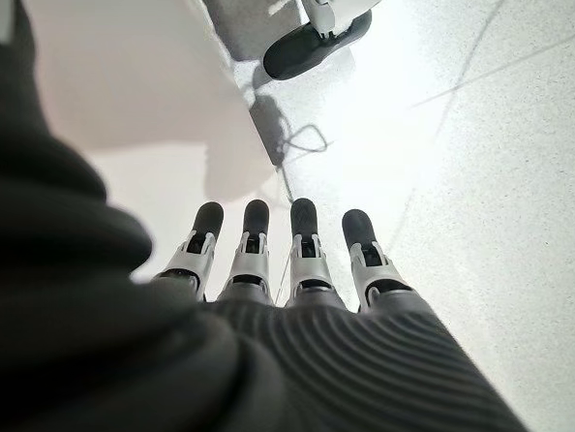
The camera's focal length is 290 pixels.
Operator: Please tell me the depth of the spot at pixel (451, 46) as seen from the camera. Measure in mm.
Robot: 484 millimeters
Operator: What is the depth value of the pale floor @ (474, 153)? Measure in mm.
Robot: 519 millimeters
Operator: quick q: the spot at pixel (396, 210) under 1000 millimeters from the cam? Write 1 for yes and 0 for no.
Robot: 1
